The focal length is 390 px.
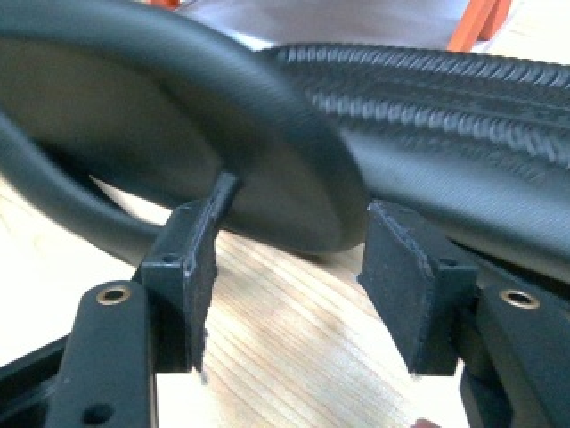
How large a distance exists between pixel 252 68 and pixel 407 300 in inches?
2.42

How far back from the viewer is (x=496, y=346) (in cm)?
6.3

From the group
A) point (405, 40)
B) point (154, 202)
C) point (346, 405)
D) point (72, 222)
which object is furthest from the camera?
point (405, 40)

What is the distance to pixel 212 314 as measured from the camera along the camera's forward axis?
0.549 feet

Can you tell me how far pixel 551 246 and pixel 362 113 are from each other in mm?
82

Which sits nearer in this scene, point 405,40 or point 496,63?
point 496,63

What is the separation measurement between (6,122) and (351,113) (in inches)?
5.76

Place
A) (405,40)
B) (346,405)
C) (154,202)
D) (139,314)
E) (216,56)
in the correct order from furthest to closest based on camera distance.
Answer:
1. (405,40)
2. (154,202)
3. (346,405)
4. (216,56)
5. (139,314)

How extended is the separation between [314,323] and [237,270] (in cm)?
4.3

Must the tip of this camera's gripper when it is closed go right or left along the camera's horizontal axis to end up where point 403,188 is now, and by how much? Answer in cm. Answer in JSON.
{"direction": "right", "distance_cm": 4.4}

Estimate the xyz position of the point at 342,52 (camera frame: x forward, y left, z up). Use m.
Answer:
(0.197, -0.029, 0.081)

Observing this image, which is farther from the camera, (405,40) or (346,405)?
(405,40)

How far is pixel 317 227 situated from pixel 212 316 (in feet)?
0.208

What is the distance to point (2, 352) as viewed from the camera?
0.154 metres

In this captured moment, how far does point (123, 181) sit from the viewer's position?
183mm

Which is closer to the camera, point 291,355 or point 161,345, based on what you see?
point 161,345

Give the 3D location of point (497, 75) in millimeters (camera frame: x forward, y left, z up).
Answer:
(176, -92, 60)

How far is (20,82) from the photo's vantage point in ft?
0.441

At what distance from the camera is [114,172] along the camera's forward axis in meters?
0.178

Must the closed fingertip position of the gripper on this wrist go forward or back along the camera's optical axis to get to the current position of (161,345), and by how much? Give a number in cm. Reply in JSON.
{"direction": "back", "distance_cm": 3.9}

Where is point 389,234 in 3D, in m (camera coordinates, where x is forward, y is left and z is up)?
(0.092, -0.024, -0.005)

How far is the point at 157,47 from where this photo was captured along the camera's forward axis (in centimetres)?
8.9

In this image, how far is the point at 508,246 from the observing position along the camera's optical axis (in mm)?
134

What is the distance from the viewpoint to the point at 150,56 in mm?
89

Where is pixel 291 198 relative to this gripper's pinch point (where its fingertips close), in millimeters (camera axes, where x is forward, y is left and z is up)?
(16, -3, 11)

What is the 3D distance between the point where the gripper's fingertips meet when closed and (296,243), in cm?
5.6
